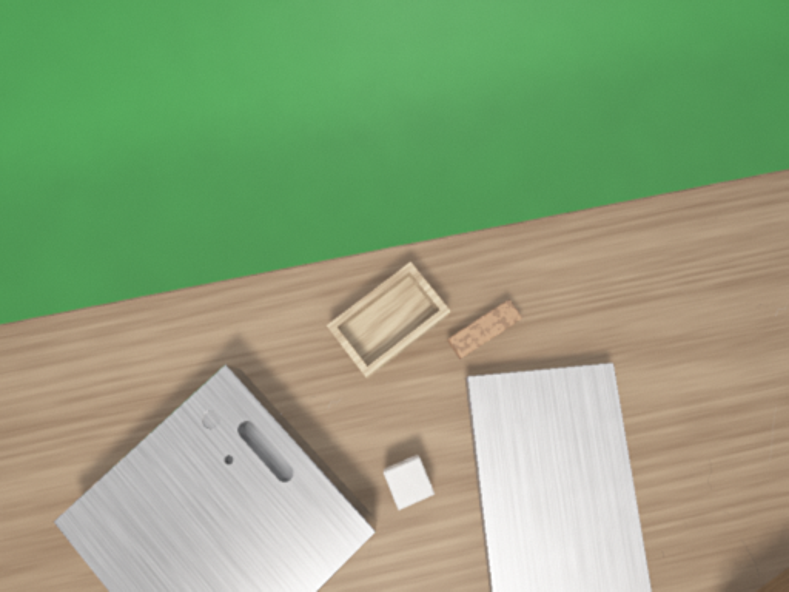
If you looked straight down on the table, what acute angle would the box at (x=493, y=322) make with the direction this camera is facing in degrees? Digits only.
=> 57
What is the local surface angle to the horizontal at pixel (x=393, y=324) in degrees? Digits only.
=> 0
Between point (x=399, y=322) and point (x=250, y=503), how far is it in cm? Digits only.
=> 15.2
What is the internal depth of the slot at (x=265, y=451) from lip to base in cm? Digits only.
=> 1.8
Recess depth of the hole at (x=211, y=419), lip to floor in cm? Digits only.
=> 0.4
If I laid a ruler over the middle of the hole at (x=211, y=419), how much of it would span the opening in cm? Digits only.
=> 1.2
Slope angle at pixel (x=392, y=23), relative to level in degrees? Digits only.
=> 0
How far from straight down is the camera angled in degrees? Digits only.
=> 11
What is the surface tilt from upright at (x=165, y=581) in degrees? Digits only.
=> 90
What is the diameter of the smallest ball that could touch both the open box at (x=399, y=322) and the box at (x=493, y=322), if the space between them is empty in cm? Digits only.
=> 1.3
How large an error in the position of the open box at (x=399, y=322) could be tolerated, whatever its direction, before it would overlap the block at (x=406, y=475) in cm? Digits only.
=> 6.0
